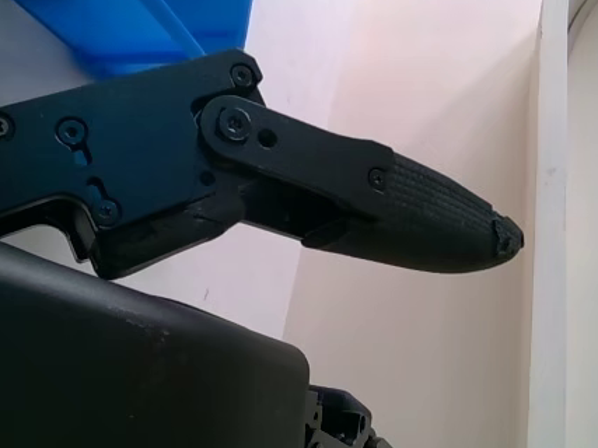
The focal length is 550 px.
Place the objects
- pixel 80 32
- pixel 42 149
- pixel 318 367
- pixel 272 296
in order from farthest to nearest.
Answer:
pixel 318 367 > pixel 272 296 > pixel 80 32 > pixel 42 149

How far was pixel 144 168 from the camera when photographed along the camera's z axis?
80 millimetres

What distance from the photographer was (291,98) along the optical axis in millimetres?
527

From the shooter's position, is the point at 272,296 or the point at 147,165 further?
the point at 272,296

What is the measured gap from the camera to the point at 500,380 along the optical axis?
0.715 meters

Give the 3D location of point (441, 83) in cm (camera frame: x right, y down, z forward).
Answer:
(23.5, -23.3, 91.6)

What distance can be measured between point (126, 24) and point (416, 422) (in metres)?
0.644

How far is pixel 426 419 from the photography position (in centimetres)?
72.4

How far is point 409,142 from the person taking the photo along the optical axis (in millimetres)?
893

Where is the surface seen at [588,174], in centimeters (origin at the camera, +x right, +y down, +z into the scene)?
(41.7, -7.2, 80.9)

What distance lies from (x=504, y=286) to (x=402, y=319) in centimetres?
14.3

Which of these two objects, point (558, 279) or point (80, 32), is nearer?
point (80, 32)

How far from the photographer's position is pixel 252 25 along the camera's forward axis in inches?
17.57

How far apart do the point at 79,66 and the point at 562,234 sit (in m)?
0.534

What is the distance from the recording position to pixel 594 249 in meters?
0.771

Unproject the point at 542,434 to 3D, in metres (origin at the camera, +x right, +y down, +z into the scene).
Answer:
(0.233, 0.202, 0.541)

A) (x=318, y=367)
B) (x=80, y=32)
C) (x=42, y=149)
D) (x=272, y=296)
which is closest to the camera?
(x=42, y=149)

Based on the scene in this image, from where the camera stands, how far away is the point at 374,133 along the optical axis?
2.985ft

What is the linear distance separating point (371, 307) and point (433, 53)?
0.449m

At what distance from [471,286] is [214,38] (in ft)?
1.918

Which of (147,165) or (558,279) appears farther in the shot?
(558,279)

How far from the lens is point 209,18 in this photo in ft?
0.941
